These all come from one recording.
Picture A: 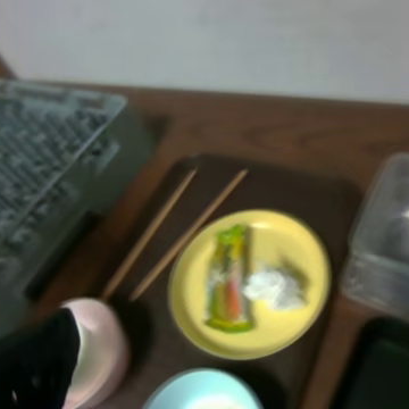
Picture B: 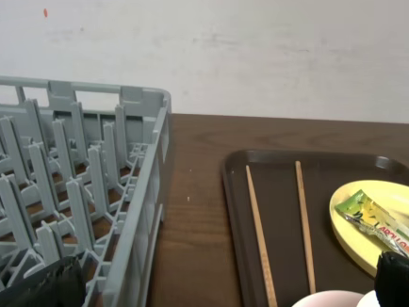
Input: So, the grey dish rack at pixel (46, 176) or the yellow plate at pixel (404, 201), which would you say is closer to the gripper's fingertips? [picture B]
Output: The grey dish rack
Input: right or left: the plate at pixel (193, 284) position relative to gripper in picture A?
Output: Left
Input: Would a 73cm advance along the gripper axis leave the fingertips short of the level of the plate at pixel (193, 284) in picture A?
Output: Nope
